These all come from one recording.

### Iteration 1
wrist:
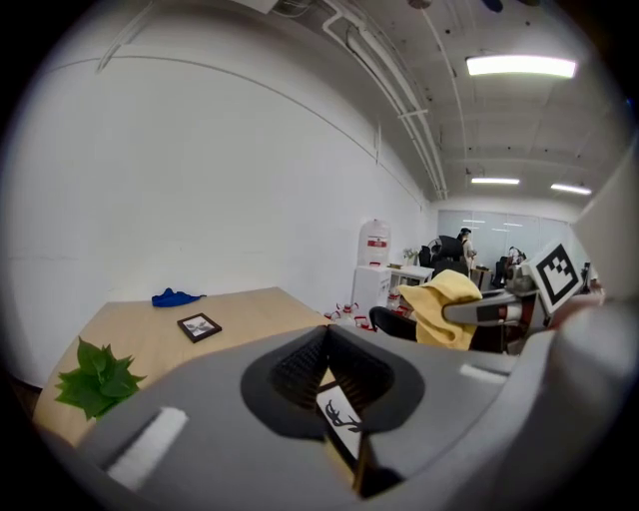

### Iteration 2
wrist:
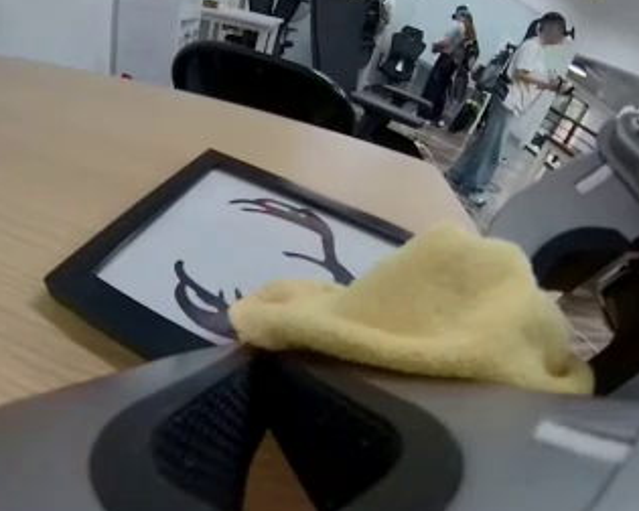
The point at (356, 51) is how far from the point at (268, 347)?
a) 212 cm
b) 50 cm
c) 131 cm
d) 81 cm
c)

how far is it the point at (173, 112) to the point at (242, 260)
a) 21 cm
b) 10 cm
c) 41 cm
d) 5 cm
a)

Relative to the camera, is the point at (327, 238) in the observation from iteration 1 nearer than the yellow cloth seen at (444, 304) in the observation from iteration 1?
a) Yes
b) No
b)

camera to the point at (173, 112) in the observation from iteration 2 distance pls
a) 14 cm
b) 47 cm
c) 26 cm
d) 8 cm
c)

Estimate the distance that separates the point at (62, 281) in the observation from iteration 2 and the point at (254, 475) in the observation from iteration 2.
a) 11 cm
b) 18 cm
a)

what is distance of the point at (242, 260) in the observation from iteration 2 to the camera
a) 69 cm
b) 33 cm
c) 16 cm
c)

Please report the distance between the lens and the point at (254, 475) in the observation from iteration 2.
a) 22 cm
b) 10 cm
b)

